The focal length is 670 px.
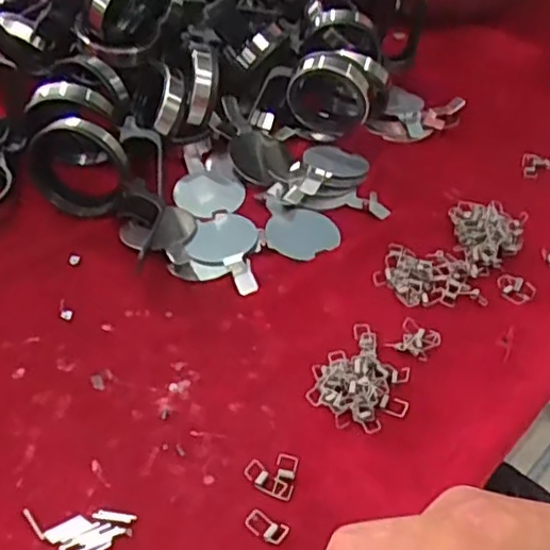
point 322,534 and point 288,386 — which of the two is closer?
point 322,534

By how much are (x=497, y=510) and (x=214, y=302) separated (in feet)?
0.910

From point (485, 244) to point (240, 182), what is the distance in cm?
19.9

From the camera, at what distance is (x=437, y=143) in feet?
1.971

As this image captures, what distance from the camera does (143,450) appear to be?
379 millimetres

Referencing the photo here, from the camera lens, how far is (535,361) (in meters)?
0.420

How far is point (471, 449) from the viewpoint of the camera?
0.373 metres

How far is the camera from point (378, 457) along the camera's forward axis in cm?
37.0

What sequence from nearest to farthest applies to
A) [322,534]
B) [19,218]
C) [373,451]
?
[322,534] < [373,451] < [19,218]

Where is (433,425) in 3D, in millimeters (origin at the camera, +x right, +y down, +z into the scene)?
(93, 88, 385)

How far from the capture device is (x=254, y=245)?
1.622ft

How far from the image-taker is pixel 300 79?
58.5cm

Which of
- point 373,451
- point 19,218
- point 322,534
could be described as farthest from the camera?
point 19,218

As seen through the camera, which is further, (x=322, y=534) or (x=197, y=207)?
(x=197, y=207)

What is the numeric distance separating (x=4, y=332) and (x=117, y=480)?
0.140 meters

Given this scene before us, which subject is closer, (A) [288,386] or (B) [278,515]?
(B) [278,515]

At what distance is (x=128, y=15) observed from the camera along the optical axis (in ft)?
1.973

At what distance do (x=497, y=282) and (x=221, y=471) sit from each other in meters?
0.232

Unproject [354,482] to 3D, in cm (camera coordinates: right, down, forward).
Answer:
(4.3, 11.3, 36.0)

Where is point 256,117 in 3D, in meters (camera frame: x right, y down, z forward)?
(-0.016, -0.141, 0.608)

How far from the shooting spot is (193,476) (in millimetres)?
368

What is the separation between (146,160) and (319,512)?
31.7 cm

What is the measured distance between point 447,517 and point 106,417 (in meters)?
0.240
